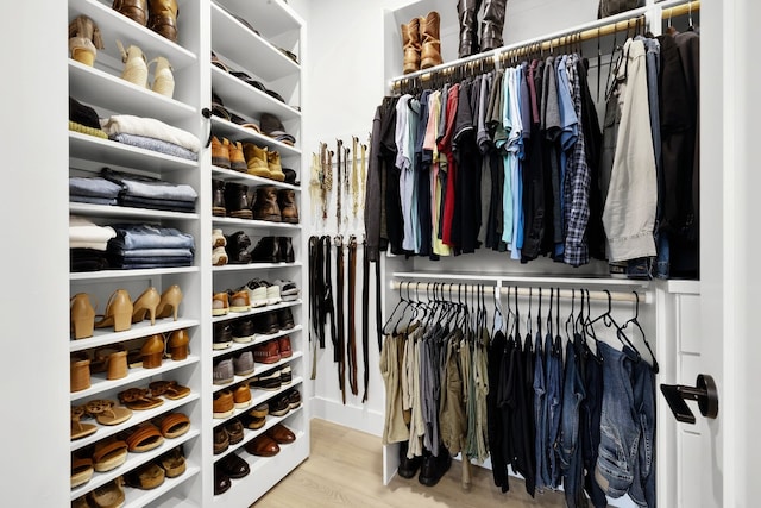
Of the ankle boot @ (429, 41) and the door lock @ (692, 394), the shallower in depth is the door lock.
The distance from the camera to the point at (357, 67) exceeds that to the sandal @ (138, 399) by 0.9 m.
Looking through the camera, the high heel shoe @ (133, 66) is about 1.3 m away.
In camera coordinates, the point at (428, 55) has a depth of 1.7 m.
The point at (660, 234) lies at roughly 1.2 m from the camera.
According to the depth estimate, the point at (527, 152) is 1.4 m from the camera.
